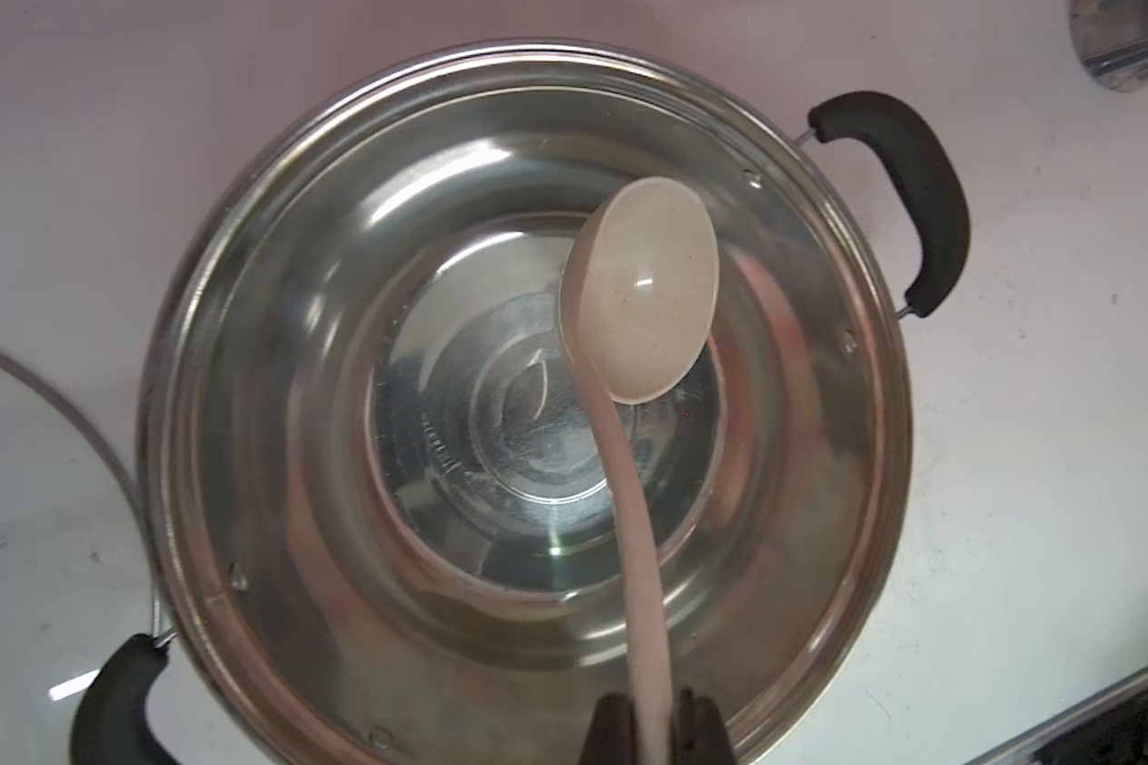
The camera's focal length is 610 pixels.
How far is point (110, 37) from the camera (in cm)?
26.5
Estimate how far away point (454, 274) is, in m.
0.29
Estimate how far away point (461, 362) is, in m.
0.31
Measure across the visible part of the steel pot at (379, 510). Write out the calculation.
Real span ≈ 26.3 cm
Opposite edges: (161, 576), (886, 293)
Apparent span = √((886 − 161)² + (576 − 293)²) = 778 px
